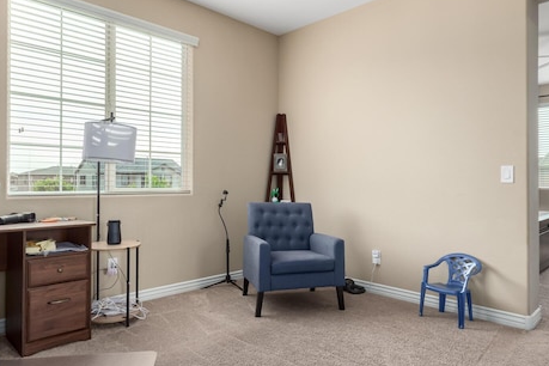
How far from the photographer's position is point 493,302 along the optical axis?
3.25 m

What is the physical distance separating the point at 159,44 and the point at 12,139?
1.63 m

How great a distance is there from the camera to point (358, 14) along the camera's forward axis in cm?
413

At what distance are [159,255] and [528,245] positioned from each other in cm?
314

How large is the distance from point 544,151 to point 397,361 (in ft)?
22.1

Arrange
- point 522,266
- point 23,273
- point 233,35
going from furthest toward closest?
point 233,35
point 522,266
point 23,273

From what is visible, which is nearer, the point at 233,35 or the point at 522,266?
the point at 522,266

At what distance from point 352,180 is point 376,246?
2.43ft

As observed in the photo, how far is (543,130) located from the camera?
7421 millimetres

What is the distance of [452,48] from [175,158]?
2.82 meters

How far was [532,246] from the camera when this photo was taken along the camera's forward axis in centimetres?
317

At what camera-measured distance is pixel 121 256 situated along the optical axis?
136 inches

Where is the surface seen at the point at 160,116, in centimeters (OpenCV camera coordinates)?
(-115, -67, 380)

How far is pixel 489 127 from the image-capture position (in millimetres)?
3266

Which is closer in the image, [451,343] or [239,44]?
[451,343]

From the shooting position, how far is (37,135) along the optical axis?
299 cm

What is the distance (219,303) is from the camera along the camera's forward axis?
3.57 metres

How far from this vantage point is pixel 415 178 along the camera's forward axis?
3723 millimetres

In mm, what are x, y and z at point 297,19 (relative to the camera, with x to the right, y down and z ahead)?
(255, -1901, 4455)

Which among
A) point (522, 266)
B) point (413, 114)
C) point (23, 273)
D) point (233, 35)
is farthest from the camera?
point (233, 35)

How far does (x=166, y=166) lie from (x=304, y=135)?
170 cm

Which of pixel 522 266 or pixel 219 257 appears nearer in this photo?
pixel 522 266

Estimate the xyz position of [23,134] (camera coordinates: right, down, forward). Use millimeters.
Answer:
(-1970, -380, 2917)
